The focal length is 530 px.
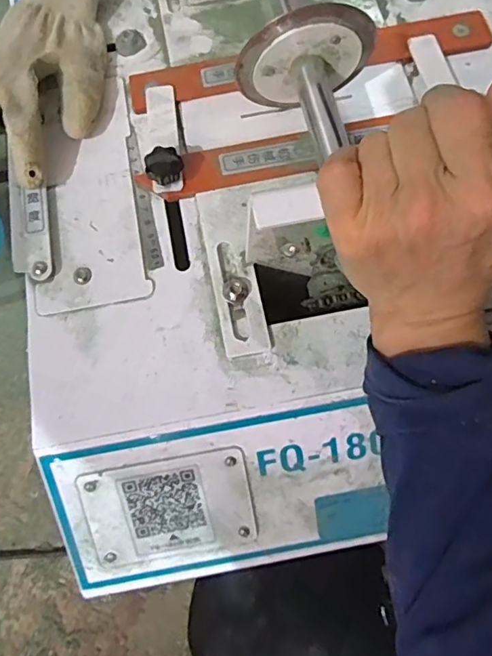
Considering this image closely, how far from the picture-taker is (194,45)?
36.9 cm

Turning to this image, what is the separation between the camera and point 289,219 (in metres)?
0.240

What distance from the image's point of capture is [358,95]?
0.359m

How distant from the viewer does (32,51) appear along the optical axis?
13.63 inches

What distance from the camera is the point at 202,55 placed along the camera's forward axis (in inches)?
14.39

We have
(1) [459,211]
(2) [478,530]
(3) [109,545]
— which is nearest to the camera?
(1) [459,211]

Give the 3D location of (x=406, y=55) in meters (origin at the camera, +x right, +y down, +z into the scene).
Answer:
(0.115, -0.196, 0.363)

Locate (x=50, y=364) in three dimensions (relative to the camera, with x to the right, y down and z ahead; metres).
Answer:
(-0.120, 0.021, 0.320)

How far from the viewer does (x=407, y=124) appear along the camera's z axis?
0.221 meters

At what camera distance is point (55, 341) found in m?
0.323

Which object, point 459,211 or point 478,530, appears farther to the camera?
point 478,530

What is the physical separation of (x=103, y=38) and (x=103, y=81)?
0.141 ft

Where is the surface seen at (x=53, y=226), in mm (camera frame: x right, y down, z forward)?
(-129, -69, 337)

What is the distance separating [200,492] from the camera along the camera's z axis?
33.8 centimetres

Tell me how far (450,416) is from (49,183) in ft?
0.922

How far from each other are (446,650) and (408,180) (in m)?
0.194

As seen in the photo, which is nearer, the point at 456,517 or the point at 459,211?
the point at 459,211

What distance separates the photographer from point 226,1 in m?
0.376

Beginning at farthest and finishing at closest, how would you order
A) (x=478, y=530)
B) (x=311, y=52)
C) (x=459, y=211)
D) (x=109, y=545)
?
1. (x=109, y=545)
2. (x=311, y=52)
3. (x=478, y=530)
4. (x=459, y=211)

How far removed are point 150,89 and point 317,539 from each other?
32.3 cm

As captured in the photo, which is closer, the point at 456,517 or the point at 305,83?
the point at 456,517

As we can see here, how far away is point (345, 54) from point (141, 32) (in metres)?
0.170

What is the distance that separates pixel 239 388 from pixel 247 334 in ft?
0.106
